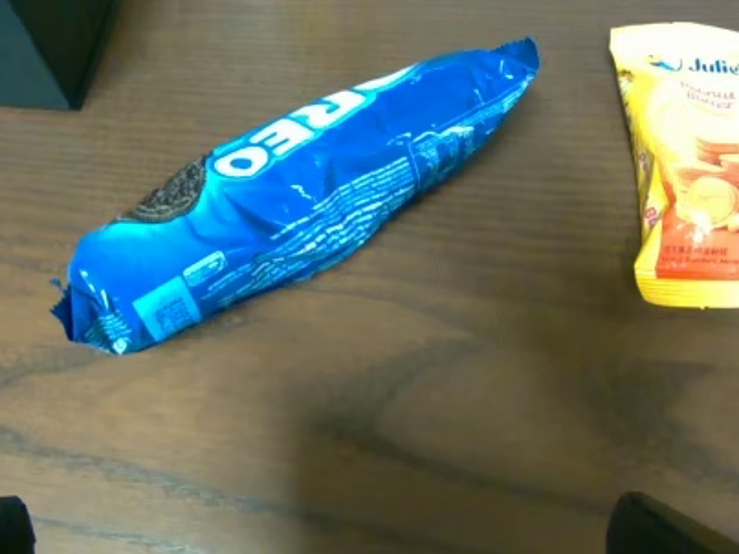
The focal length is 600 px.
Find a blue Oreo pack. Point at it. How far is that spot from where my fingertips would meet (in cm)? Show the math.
Where the fingertips would meet: pixel (310, 542), depth ≈ 9.5 cm
Blue Oreo pack: pixel (274, 206), depth ≈ 19.3 cm
Ahead = object depth − fingertip depth = 19.3 − 9.5 = 9.8 cm
Right of the fingertips ≈ -1.2 cm
Down from the fingertips ≈ -7.3 cm
Straight-line distance = √(ahead² + right² + down²) = √(9.8² + (-1.2)² + (-7.3)²) = 12.3 cm
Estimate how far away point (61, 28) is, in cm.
23.4
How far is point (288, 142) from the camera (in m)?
0.20
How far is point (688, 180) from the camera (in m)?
0.20
